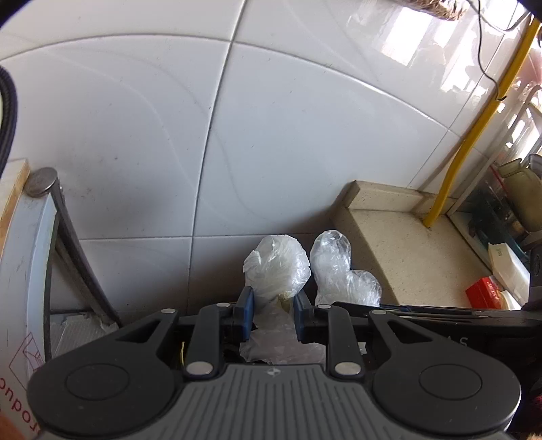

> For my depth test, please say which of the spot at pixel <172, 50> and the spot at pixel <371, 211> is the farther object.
The spot at pixel <371, 211>.
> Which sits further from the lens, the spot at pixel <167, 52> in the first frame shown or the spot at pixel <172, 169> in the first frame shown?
It's the spot at pixel <172, 169> in the first frame shown.
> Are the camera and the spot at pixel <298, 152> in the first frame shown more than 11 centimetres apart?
Yes
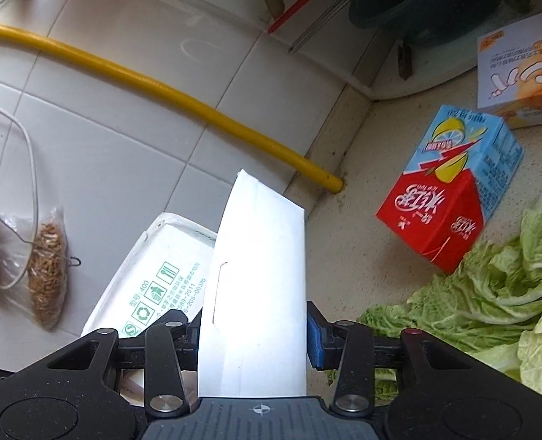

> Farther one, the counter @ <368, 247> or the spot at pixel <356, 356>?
I think the counter @ <368, 247>.
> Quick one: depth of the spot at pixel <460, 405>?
It's about 4.8 centimetres away.
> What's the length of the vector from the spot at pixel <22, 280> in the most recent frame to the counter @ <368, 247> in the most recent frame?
~43.7 centimetres
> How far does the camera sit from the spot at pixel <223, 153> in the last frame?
Maybe 37.6 centimetres.
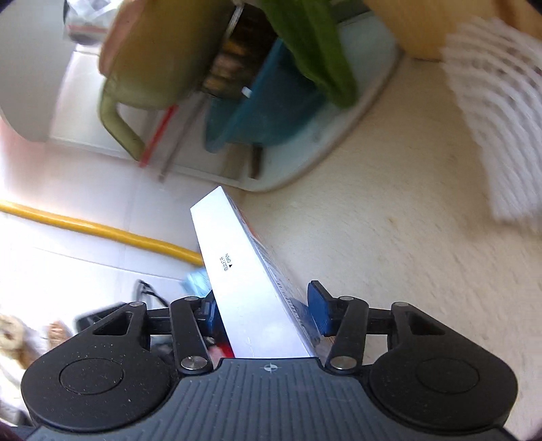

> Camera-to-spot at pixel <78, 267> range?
It's about 33.2 centimetres away.
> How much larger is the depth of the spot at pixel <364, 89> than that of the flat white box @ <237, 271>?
by 6.0 centimetres
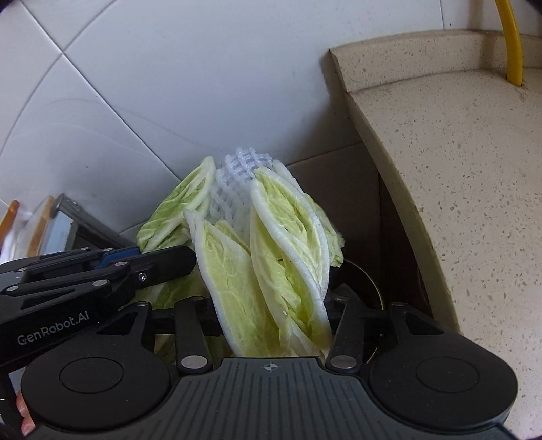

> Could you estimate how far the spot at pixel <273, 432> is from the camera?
Approximately 3.6 centimetres.
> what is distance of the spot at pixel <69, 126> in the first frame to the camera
It's roughly 15.2 centimetres from the lens.
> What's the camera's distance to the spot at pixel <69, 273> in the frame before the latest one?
I'd say 32.7 centimetres.
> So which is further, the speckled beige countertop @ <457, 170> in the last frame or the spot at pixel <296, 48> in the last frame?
The spot at pixel <296, 48> in the last frame, by depth.
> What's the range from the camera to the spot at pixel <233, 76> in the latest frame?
The camera is 18.7 centimetres from the spot at pixel <233, 76> in the latest frame.
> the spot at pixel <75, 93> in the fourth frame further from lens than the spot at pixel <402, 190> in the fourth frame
Yes
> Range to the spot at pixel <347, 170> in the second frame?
Depth: 37.0 centimetres.
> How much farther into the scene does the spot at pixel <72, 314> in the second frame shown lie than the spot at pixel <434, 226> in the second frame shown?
I'd say 22.0 centimetres.
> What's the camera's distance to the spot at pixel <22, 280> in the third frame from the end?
It's roughly 32.8 centimetres from the lens.
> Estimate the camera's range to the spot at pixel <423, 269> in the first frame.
I'd estimate 32.1 centimetres.
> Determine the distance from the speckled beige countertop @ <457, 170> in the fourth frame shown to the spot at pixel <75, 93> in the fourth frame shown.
The distance is about 31.8 centimetres.
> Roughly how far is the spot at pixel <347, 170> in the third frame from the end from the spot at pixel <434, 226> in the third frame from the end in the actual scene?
Approximately 20.6 centimetres.
